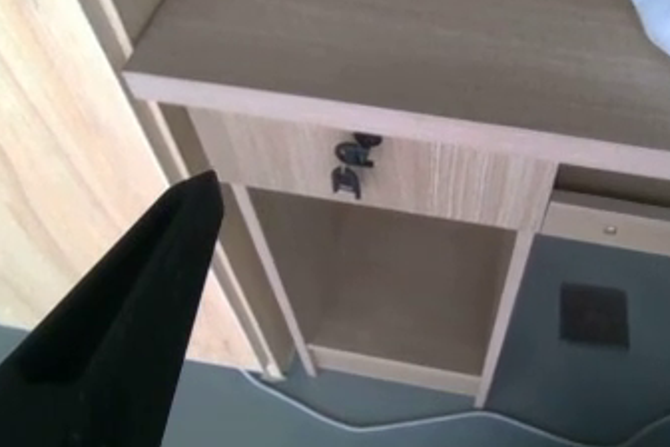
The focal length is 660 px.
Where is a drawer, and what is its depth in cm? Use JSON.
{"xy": [451, 182], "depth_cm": 53.5}
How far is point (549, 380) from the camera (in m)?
1.093
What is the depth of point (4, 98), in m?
0.536
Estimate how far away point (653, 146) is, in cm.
43.7
